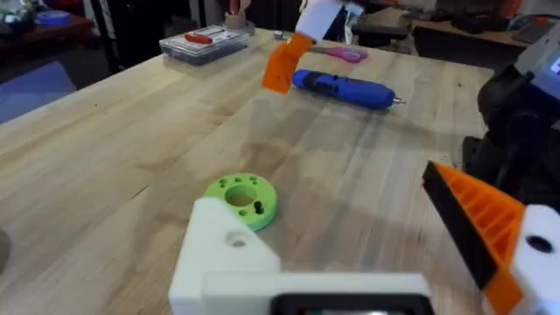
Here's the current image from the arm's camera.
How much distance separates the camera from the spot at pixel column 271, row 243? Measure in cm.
35.7

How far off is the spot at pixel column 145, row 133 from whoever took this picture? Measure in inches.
20.6

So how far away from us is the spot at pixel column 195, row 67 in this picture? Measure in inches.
29.5

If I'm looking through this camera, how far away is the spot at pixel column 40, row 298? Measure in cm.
29.7

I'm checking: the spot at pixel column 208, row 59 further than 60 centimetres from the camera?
Yes.

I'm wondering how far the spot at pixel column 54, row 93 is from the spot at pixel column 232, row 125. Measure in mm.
1343

